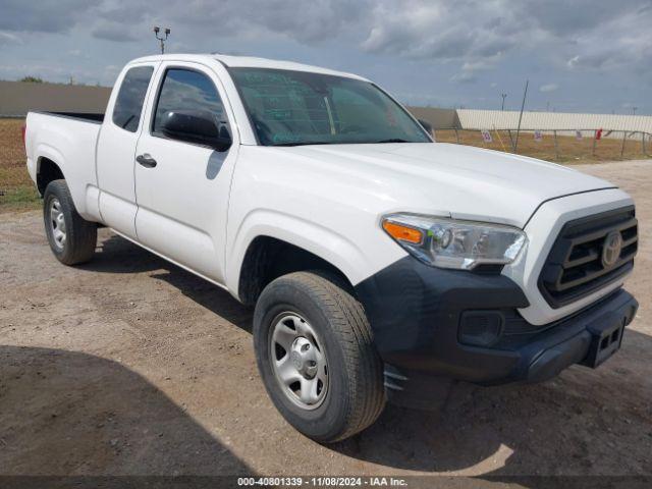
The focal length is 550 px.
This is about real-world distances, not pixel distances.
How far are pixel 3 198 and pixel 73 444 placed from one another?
7368mm

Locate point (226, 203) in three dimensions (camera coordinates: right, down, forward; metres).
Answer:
(-0.56, -0.23, 3.14)

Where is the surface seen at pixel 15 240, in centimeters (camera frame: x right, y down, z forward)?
(-349, -4, 623)

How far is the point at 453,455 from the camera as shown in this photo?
2.76 m

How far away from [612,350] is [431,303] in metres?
1.16

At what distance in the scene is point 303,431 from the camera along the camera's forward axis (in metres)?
2.77

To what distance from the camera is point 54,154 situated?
5105 mm

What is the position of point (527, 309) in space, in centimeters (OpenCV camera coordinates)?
(83, 27, 229)

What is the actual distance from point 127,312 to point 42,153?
2.09m

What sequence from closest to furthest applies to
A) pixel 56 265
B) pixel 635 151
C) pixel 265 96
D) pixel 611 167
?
pixel 265 96, pixel 56 265, pixel 611 167, pixel 635 151

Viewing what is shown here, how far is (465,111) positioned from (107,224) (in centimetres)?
6328

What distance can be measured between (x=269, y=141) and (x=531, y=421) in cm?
214

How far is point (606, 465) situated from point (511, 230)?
1.36 metres

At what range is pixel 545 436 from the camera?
115 inches

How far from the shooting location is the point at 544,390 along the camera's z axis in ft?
11.1

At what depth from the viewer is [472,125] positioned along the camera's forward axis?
6212 centimetres

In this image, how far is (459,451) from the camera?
279 centimetres

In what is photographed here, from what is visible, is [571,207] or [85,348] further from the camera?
[85,348]

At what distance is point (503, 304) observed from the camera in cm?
221

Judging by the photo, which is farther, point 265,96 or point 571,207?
point 265,96

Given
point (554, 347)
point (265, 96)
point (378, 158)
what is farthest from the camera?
point (265, 96)

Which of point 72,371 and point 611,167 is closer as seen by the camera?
point 72,371

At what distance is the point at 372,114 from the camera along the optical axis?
13.2 feet
